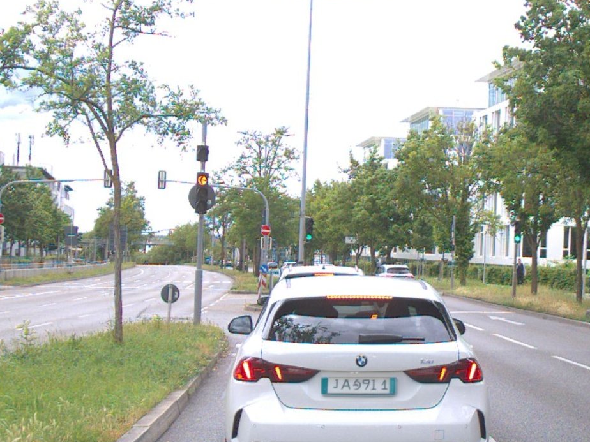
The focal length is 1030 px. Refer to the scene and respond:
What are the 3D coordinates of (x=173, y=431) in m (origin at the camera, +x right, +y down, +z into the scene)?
(-1.16, 1.92, 9.85)

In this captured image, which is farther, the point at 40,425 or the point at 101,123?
the point at 101,123

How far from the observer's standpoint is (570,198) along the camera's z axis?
121ft

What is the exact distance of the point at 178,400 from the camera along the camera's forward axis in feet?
36.0

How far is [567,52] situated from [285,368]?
28.2 meters

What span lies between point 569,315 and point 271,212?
29.6 meters

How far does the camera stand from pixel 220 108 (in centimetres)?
1600

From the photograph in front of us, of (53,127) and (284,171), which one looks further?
(284,171)

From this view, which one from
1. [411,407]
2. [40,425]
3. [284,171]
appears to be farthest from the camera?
[284,171]

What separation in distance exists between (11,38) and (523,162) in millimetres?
26856

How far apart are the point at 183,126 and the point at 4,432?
8.14 meters

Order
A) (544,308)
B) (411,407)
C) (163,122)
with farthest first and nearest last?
1. (544,308)
2. (163,122)
3. (411,407)

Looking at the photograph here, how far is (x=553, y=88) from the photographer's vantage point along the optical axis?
1318 inches

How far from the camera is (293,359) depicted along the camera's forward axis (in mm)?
6471

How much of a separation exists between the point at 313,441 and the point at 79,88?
1028 centimetres

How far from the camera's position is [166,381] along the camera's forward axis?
12.0 m

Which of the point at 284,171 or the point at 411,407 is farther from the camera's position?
the point at 284,171

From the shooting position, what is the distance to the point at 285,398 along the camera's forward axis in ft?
21.1

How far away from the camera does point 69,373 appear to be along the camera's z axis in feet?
41.4

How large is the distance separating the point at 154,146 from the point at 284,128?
6518 centimetres

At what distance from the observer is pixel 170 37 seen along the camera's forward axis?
1689cm

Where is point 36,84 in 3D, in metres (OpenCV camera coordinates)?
(-3.52, -1.77, 14.41)

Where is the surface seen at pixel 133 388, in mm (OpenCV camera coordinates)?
(-1708, 1690, 10923)
